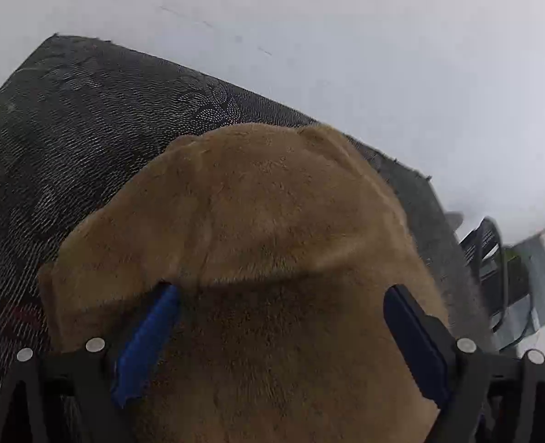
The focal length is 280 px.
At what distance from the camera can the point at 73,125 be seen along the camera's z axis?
0.165 metres

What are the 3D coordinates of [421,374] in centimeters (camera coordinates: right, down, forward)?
(4.9, 5.2, 7.5)

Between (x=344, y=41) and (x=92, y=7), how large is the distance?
33.6cm

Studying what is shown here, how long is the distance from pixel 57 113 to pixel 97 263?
147mm

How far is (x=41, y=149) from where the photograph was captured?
0.142 m

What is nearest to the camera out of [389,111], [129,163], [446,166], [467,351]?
[467,351]

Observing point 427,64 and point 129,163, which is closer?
point 129,163

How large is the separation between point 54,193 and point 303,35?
0.334 metres

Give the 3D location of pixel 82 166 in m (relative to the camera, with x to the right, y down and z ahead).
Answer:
(-0.132, -0.036, 0.162)

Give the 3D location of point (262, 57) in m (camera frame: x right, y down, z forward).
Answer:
(-0.015, -0.217, 0.331)

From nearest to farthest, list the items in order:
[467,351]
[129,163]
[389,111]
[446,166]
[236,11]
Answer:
[467,351] → [129,163] → [236,11] → [389,111] → [446,166]

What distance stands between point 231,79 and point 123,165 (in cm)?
23.0

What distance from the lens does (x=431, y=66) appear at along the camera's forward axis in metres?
0.347

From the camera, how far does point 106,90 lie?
0.648 feet

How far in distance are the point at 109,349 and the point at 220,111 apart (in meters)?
0.264

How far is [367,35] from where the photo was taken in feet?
1.016

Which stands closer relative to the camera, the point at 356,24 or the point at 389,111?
the point at 356,24

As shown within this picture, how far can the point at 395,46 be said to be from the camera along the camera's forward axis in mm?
320

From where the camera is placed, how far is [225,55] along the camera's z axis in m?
0.320

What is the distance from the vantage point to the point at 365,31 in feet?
0.999

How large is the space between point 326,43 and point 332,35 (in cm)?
1.5

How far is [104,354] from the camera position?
6.6 centimetres

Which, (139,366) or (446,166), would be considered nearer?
(139,366)
